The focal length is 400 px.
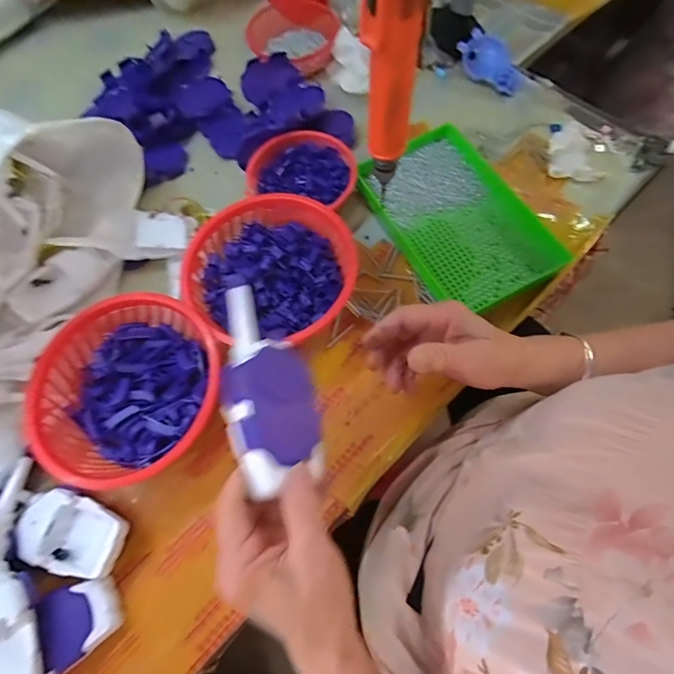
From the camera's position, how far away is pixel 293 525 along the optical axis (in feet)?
0.820

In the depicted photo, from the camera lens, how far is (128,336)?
425mm

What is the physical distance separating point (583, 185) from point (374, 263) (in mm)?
290

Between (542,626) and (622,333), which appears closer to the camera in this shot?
(542,626)

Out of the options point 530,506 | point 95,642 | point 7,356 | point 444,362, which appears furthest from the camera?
point 7,356

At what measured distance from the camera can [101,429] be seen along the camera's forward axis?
401 millimetres

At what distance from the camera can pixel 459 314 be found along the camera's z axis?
0.329m

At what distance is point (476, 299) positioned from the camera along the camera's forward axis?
45.7cm

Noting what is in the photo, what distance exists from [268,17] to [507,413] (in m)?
0.707

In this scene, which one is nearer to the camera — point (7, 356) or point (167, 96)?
point (7, 356)

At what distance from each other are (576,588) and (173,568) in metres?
0.349

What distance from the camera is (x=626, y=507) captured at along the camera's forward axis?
223 millimetres

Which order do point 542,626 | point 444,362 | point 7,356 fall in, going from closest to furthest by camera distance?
1. point 542,626
2. point 444,362
3. point 7,356

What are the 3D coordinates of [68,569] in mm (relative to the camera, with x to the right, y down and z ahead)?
(-242, 210, 359)

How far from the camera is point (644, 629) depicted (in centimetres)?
17.9

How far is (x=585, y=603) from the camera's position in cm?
20.2

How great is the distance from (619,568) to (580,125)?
560 mm

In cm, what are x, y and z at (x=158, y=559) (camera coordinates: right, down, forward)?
(-17.6, 21.9, 39.1)

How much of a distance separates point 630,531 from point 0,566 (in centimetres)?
46.9

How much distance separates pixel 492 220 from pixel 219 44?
59.2cm

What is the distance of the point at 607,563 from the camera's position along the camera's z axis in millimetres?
208

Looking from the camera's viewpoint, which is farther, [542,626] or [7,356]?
[7,356]

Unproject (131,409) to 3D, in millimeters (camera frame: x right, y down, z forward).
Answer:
(-213, 75, 410)
